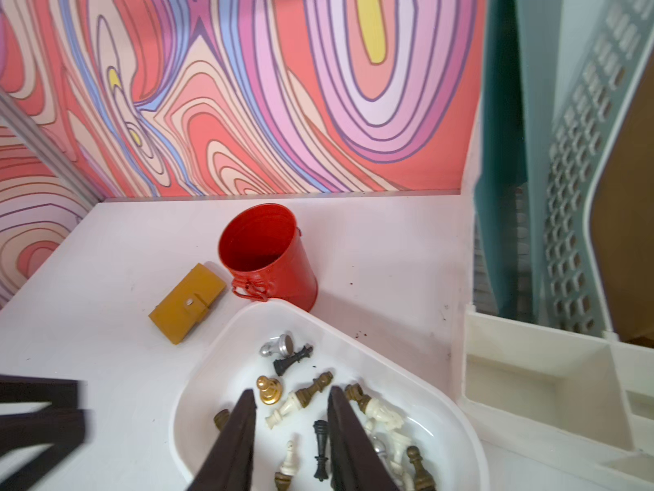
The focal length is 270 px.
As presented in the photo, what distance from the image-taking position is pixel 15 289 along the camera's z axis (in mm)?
535

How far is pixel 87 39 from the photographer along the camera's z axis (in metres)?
0.402

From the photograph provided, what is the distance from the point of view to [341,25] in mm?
340

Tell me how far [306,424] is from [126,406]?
24.2 cm

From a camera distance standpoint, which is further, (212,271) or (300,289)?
(212,271)

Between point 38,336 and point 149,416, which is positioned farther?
point 38,336

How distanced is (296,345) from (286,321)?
33 millimetres

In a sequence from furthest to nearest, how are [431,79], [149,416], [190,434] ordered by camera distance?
[431,79], [149,416], [190,434]

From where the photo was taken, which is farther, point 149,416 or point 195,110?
point 195,110

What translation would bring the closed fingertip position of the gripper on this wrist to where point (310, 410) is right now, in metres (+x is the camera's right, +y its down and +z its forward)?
(-0.007, 0.113, 0.197)

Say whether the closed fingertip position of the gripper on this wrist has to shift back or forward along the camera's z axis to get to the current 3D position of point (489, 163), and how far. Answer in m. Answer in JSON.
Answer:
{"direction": "forward", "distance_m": 0.065}

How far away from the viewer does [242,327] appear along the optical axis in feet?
1.017

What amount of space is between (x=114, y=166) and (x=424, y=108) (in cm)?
66.7

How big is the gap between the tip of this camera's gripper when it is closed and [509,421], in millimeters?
179

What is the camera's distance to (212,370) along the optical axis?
0.290 metres

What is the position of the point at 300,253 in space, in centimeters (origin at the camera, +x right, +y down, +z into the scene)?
(-3.1, 0.9, 30.9)

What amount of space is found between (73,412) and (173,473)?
0.658ft

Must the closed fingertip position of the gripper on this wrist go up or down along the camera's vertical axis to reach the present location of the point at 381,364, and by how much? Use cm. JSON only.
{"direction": "down", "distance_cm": 4.8}

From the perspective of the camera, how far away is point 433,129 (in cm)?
40.8

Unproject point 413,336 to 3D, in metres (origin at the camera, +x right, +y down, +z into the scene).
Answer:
(0.095, 0.095, 0.324)

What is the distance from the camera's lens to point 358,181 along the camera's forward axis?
49.1 cm

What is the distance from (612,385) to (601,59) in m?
0.254

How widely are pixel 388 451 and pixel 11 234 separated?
825 millimetres

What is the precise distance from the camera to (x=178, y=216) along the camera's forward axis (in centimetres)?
55.1

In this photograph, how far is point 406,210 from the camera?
0.443 m

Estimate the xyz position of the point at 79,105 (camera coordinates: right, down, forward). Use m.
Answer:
(-0.498, -0.263, 0.493)

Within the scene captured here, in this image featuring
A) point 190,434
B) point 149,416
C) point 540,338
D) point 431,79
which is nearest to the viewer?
point 540,338
